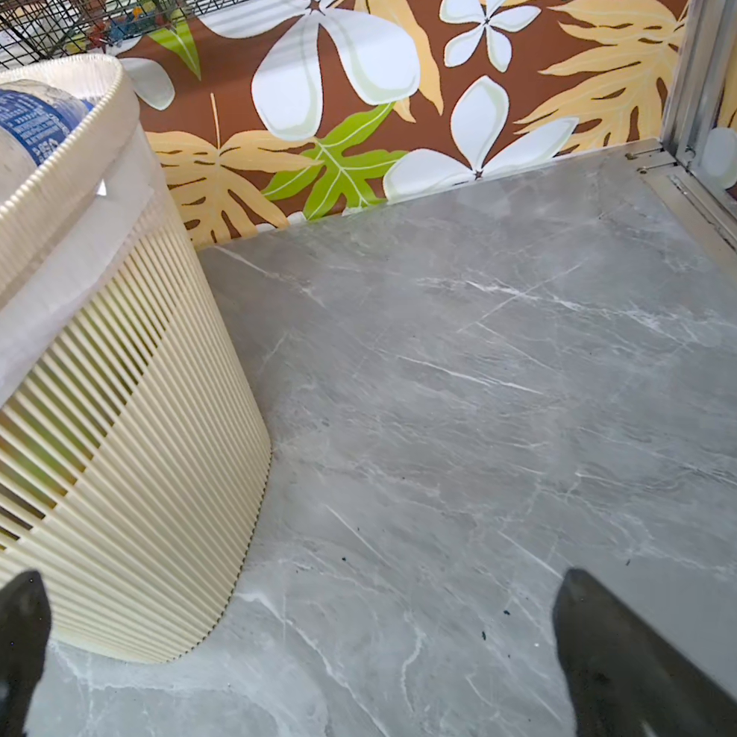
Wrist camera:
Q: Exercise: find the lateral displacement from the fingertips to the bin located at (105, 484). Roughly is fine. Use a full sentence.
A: I need to move sideways to line up with the bin, and the move is 9 cm to the left.
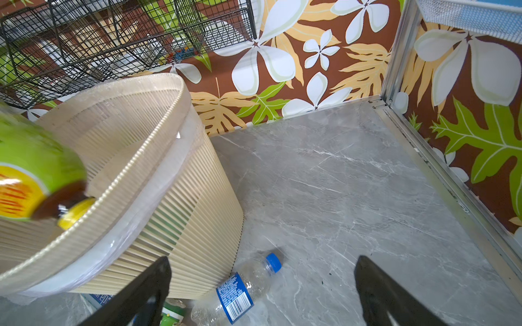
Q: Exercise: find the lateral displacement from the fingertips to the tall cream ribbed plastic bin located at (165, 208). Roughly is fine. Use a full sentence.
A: I need to move sideways to line up with the tall cream ribbed plastic bin, and the move is 9 cm to the left.
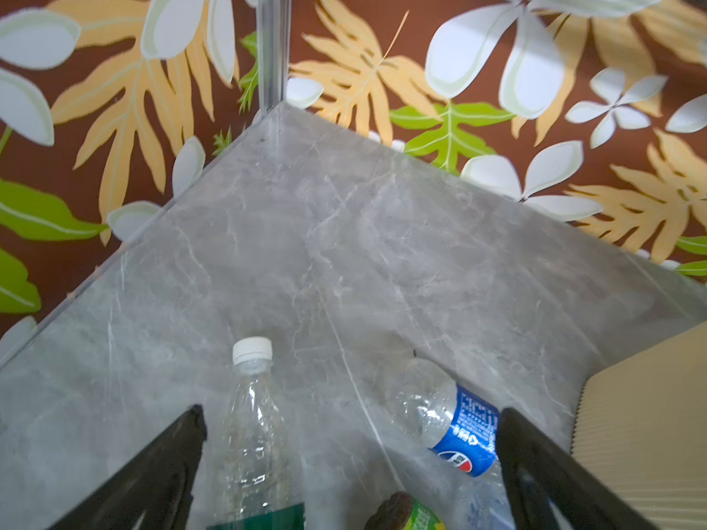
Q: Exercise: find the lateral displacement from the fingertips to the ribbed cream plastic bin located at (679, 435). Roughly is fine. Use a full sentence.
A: I need to move sideways to line up with the ribbed cream plastic bin, and the move is 24 cm to the right.
